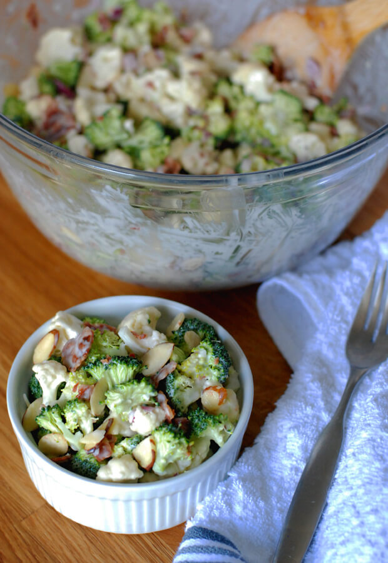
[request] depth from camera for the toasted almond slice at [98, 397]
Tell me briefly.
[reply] It's about 329 millimeters away.
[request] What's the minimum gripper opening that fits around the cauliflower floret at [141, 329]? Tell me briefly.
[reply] About 19 millimeters across.
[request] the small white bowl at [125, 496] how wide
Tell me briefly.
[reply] 90 millimeters wide.
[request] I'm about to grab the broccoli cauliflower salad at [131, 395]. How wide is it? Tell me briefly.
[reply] roughly 81 millimeters
